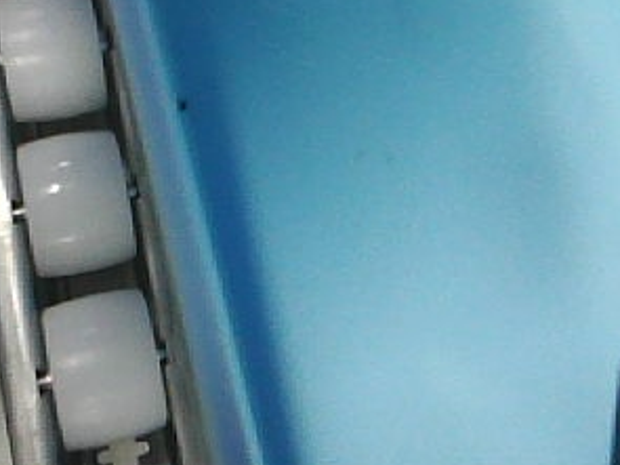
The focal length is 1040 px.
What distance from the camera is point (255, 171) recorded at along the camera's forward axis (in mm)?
238

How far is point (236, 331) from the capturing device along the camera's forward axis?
0.778 feet

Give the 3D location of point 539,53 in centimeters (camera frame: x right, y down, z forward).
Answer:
(5.4, -4.2, 24.7)

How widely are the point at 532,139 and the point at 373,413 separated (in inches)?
2.83

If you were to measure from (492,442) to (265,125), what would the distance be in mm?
85

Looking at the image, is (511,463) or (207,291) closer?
(207,291)

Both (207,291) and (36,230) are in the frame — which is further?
(36,230)

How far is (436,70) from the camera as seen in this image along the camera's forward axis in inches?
9.60

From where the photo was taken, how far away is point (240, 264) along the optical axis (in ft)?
0.78

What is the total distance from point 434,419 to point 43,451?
8.3 centimetres

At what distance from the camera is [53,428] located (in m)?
0.22

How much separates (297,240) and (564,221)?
0.198 ft

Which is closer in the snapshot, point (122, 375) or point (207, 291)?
point (207, 291)

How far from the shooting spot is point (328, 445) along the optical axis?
0.23 m

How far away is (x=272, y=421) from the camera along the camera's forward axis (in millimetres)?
232

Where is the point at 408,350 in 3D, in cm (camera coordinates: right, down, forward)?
(2.1, 2.5, 23.4)

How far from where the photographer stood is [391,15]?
0.25 m

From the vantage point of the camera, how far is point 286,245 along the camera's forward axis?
23.6 cm

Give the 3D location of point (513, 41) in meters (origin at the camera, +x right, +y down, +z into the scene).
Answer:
(0.048, -0.045, 0.247)

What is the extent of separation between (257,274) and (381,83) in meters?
0.05

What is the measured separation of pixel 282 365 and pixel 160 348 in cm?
2.9
